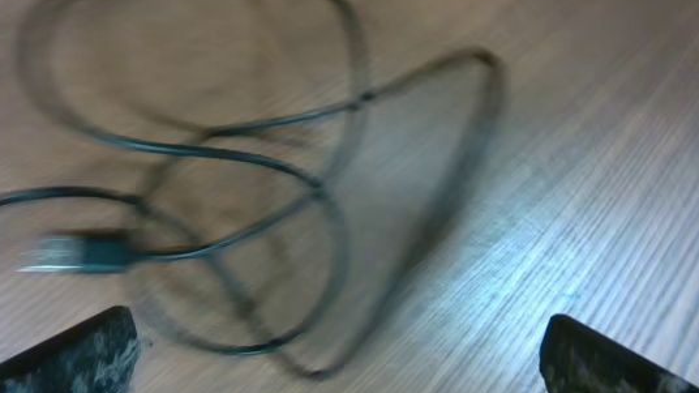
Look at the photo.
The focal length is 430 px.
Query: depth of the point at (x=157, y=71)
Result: 17.5 cm.
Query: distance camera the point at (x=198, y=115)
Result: 17.9 cm.
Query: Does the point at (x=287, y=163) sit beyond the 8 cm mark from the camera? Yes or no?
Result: Yes.
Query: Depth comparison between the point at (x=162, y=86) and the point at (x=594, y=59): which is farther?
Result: The point at (x=594, y=59).
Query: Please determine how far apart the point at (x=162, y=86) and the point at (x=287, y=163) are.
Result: 6.2 cm.
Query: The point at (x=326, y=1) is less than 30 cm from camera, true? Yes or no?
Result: Yes.
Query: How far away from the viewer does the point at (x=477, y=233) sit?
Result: 22.8 cm.
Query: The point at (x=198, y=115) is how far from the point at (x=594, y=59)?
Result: 25.7 cm.
